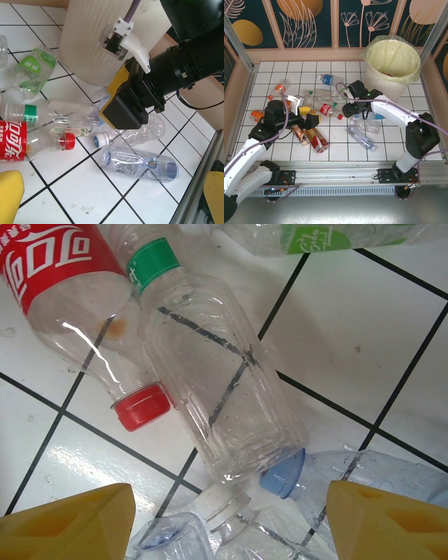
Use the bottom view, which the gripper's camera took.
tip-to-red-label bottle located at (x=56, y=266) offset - left by 9 centimeters; up by 7 centimeters; forward by 8 centimeters
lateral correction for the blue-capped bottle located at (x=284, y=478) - right by 3 centimeters
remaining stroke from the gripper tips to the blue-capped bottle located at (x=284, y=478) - 5 centimeters
